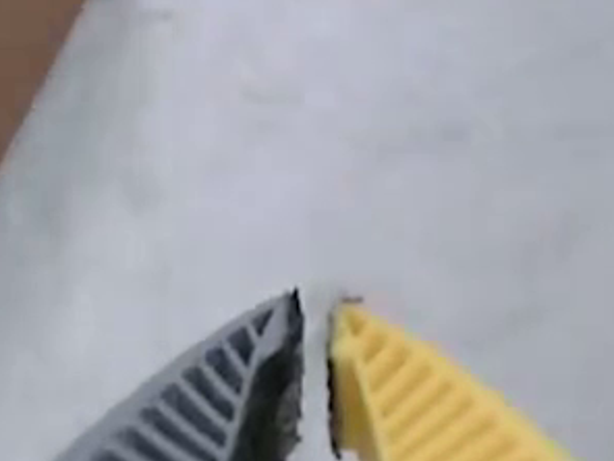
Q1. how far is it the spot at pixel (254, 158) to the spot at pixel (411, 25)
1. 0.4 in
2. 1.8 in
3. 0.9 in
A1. 2. 1.8 in

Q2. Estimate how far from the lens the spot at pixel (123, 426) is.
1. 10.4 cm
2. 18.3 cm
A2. 1. 10.4 cm

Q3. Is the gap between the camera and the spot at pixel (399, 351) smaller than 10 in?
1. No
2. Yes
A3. 2. Yes

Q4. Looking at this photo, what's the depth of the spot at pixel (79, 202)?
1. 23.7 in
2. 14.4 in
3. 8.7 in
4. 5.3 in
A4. 3. 8.7 in

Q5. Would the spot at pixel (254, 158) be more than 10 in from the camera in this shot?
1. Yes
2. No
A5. 2. No

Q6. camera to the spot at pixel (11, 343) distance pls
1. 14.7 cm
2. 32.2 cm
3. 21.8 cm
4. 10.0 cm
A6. 3. 21.8 cm

